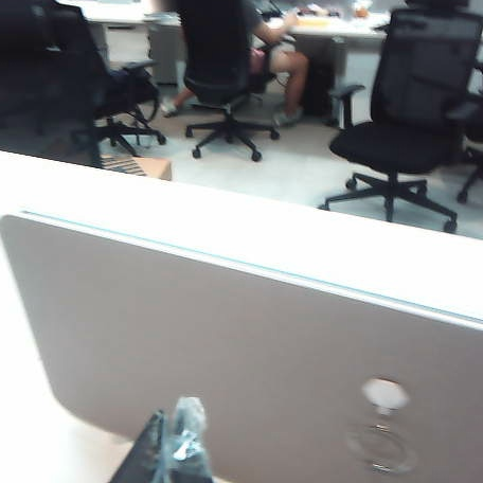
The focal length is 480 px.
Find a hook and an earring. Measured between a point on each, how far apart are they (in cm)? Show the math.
Hook: pixel (387, 395), depth: about 40.9 cm
Earring: pixel (381, 445), depth: about 44.8 cm
Difference in the image plane: about 6.0 cm
Depth difference = 44.8 - 40.9 = 3.9 cm
Distance = sqrt(difference in the image plane^2 + depth difference^2) = sqrt(6.0^2 + 3.9^2) = 7.2 cm
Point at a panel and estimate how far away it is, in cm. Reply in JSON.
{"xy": [222, 357], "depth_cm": 47.2}
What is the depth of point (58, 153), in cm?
149.2
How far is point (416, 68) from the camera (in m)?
2.37
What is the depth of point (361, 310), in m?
0.38
